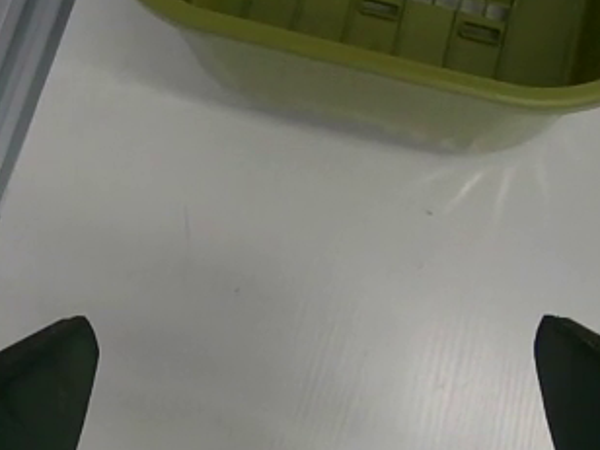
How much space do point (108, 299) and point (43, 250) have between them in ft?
0.170

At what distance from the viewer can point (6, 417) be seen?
0.365ft

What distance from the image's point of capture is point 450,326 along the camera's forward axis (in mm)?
461

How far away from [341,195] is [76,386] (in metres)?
0.345

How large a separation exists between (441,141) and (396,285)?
0.298 feet

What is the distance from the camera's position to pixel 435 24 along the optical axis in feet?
1.549

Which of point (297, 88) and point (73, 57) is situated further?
point (73, 57)

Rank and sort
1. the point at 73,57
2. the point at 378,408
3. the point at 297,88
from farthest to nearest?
the point at 73,57, the point at 378,408, the point at 297,88

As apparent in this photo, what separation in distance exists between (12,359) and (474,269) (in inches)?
14.90

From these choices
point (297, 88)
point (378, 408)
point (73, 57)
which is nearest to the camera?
point (297, 88)

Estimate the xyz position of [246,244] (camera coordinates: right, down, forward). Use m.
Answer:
(-0.033, 0.012, 0.475)

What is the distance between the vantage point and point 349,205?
47.5cm

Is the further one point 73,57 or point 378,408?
point 73,57

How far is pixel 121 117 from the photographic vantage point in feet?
1.615

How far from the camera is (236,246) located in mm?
475

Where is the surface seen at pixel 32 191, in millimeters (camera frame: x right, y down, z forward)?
(-169, -21, 488)

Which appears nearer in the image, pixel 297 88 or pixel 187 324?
pixel 297 88

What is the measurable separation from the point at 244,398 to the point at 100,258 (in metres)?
0.125

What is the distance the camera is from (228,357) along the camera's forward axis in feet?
1.527

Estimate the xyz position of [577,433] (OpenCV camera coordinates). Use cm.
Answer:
(4.7, 3.5, 12.6)

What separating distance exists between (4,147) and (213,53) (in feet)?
0.616

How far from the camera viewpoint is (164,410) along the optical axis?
46.3cm

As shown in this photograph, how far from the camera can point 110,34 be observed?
50.1 cm
